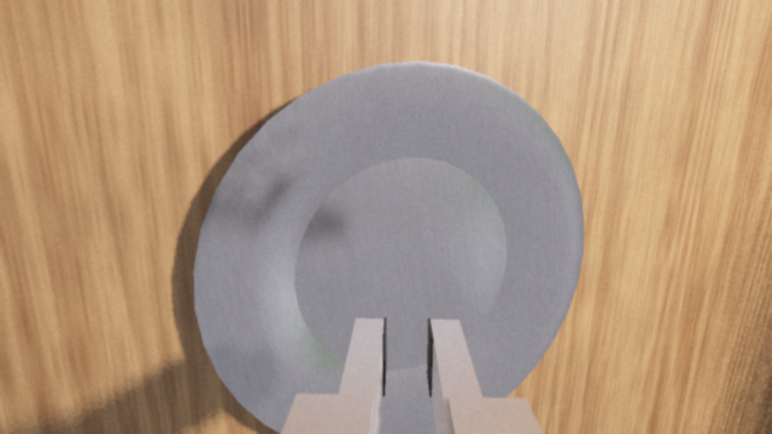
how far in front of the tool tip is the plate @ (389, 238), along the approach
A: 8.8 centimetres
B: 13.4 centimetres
A: 8.8 centimetres
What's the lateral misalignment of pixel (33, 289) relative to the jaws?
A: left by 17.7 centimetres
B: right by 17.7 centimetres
A: left by 17.7 centimetres
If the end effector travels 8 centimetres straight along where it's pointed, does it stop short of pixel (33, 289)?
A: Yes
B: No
B: No
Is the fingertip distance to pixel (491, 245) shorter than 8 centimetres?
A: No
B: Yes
A: No
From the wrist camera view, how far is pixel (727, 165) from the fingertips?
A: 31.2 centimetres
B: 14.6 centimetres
A: 31.2 centimetres
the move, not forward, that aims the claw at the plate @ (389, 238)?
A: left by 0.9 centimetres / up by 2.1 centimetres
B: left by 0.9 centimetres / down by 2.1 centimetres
A: left by 0.9 centimetres / up by 2.1 centimetres
